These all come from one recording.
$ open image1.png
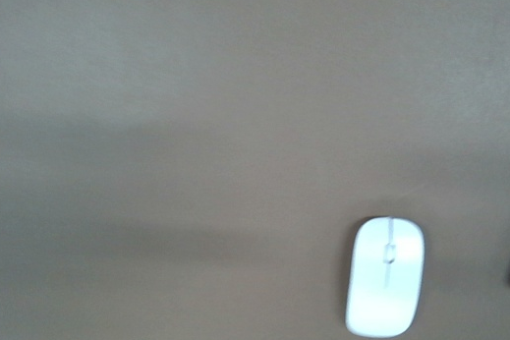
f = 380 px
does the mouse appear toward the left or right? Right.
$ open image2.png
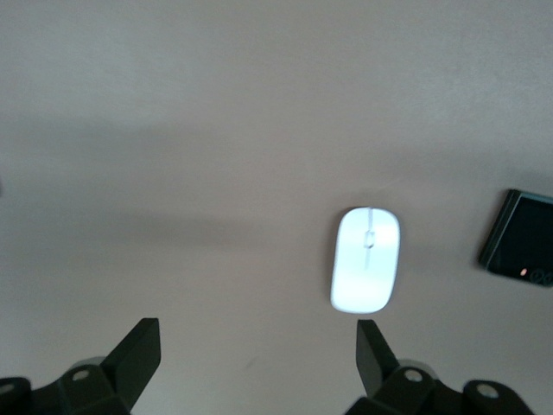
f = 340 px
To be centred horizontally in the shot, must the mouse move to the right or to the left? Left.
